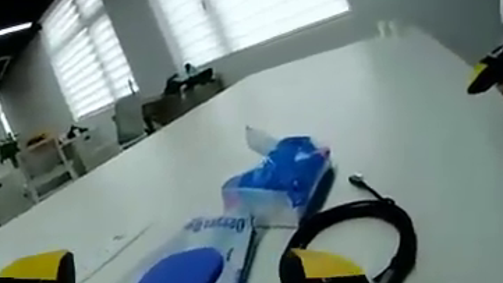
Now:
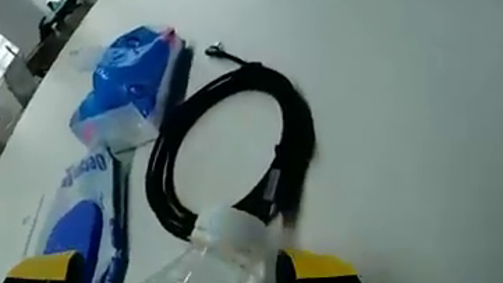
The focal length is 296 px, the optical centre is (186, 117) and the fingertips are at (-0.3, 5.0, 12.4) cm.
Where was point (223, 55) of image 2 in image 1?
[363, 185]
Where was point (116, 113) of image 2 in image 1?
[272, 194]
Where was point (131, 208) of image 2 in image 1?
[254, 268]
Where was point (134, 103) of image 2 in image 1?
[289, 193]
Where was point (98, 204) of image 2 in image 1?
[223, 254]
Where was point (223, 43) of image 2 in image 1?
[363, 176]
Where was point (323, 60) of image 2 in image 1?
[434, 214]
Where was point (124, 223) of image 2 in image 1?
[246, 276]
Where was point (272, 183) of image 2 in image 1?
[388, 277]
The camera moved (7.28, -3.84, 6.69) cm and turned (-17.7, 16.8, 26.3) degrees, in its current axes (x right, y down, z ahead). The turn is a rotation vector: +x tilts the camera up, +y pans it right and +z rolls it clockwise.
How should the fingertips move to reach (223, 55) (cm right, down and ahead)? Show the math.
Same point in image 1: (363, 185)
Lens distortion: too large to triangulate
Depth ≈ 26.5 cm
Right of the camera ≈ 3.4 cm
Down from the camera ≈ -5.7 cm
Offset = (right, down, depth) - fingertips = (3.4, -5.7, 26.5) - (-0.3, 5.0, 12.4) = (3.7, -10.7, 14.1) cm
Between the fingers? no
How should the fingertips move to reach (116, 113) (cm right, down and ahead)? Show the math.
Same point in image 1: (272, 194)
Lens distortion: too large to triangulate
Depth ≈ 26.2 cm
Right of the camera = (x - centre x) · depth / focal length = (116 - 186) · 26.2 / 296 = -6.2 cm
Down from the camera = (y - centre y) · depth / focal length = (113 - 117) · 26.2 / 296 = -0.4 cm
Offset = (right, down, depth) - fingertips = (-6.2, -0.4, 26.2) - (-0.3, 5.0, 12.4) = (-5.9, -5.4, 13.8) cm
Between the fingers? no
